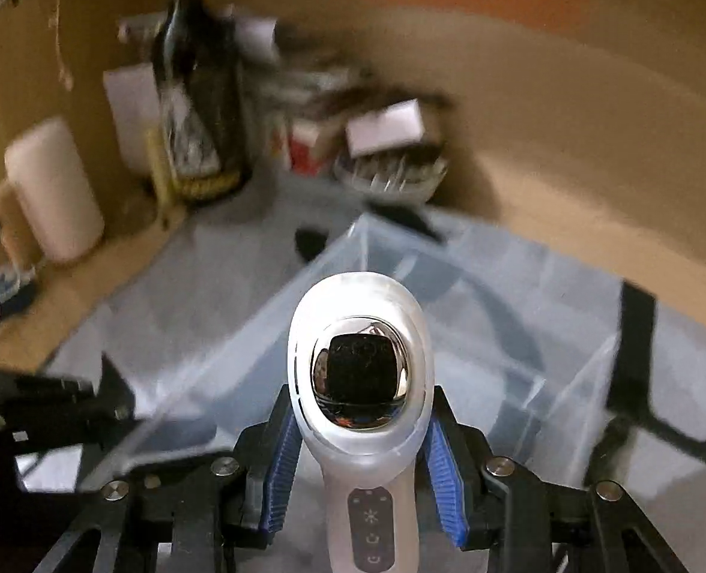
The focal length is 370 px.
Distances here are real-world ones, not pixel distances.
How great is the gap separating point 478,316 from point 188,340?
193 millimetres

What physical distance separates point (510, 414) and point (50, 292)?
42.9 cm

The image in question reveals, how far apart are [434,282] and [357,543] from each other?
0.474ft

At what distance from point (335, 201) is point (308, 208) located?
0.088 feet

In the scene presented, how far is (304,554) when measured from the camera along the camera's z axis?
14.8cm

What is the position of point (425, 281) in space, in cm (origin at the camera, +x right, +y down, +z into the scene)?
(4.2, -0.3, 21.4)

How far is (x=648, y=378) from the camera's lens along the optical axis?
213mm

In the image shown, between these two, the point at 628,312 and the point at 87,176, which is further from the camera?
the point at 87,176

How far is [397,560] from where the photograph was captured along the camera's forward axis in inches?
4.37

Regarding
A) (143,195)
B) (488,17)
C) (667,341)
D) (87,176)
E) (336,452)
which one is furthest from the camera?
(143,195)

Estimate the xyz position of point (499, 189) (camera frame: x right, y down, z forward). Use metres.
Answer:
(0.151, -0.103, 0.358)

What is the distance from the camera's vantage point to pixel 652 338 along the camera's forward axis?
0.24m

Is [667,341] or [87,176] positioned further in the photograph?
[87,176]

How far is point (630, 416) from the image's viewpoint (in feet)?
0.64

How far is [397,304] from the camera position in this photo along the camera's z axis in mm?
99

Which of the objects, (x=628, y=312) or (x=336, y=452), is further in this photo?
(x=628, y=312)

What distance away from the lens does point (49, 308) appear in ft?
0.92

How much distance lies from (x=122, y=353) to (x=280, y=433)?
207 mm

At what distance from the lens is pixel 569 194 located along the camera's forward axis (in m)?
0.32

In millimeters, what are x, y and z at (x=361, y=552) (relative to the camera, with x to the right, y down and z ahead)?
(3, 98, 111)

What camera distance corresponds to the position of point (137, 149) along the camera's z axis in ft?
1.22

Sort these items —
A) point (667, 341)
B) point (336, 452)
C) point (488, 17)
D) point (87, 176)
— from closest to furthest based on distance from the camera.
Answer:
point (336, 452), point (667, 341), point (488, 17), point (87, 176)

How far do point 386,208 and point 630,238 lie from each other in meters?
0.25
